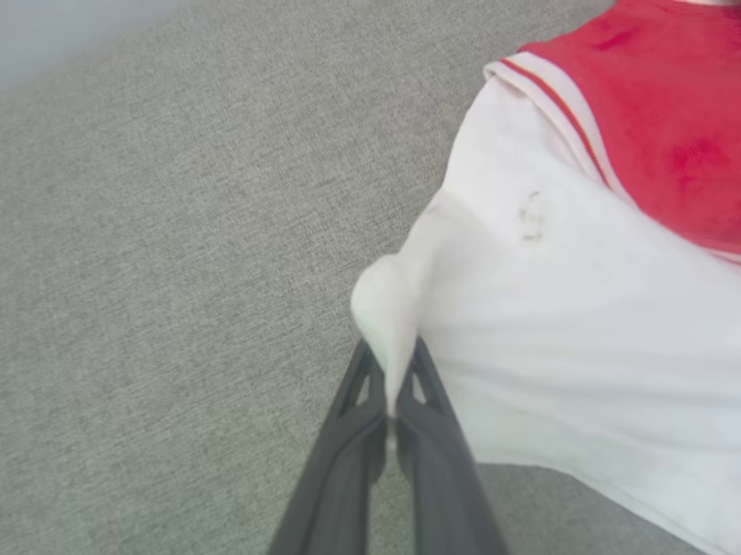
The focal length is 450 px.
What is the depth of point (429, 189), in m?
0.155
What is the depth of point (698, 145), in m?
0.149
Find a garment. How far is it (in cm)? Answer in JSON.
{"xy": [676, 281], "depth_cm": 12.9}
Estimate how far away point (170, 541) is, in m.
0.129
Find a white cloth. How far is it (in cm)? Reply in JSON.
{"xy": [640, 379], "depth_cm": 12.3}
